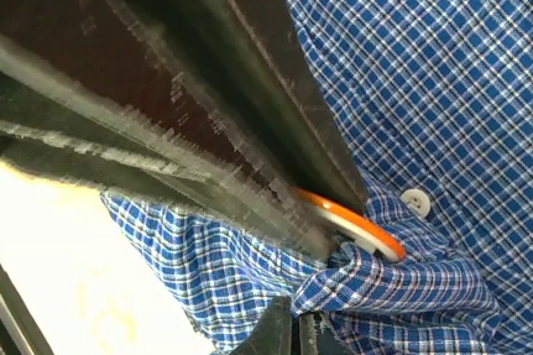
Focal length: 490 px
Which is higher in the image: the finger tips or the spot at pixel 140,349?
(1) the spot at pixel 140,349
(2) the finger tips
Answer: (2)
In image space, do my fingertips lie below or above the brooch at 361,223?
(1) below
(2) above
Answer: (1)
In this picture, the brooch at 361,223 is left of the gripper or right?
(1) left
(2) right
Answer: (2)
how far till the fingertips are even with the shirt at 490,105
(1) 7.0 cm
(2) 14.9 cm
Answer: (1)
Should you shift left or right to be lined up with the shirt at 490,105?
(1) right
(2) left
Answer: (1)
